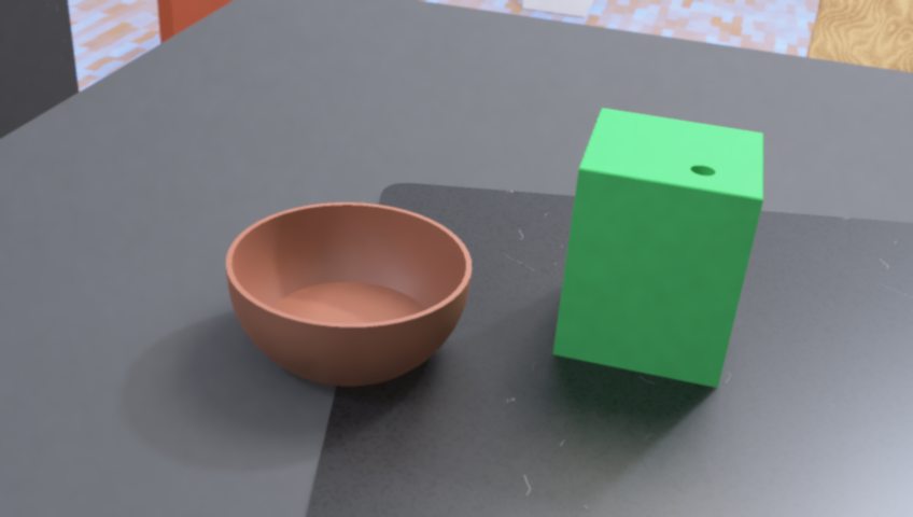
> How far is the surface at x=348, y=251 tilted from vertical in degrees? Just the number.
22
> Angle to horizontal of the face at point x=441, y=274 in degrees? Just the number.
72
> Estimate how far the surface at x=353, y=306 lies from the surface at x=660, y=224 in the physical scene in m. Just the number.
0.121
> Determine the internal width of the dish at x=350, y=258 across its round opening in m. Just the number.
0.082
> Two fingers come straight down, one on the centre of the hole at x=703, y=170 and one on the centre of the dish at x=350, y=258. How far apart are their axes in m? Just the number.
0.119
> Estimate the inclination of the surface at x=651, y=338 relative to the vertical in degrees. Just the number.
0
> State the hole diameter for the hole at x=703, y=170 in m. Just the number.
0.009
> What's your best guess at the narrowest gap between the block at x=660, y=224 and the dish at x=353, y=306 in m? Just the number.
0.033
